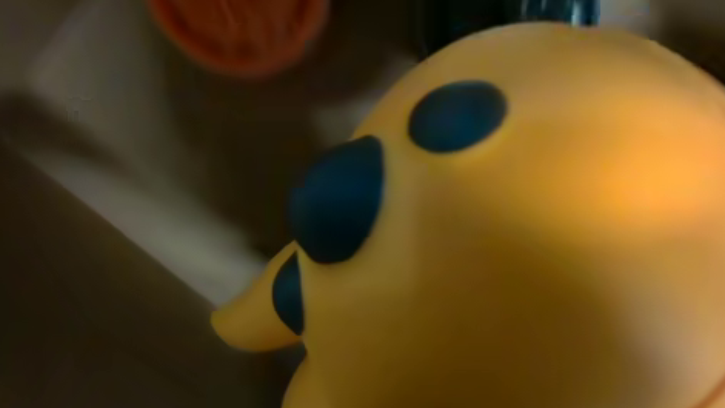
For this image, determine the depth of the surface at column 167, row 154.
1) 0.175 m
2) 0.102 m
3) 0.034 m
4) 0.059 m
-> 1
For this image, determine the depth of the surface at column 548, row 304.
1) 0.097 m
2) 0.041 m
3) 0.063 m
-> 3
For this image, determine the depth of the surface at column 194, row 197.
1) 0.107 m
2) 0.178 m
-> 2
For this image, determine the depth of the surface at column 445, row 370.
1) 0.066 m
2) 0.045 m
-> 1
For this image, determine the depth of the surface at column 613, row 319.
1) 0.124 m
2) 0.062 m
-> 2
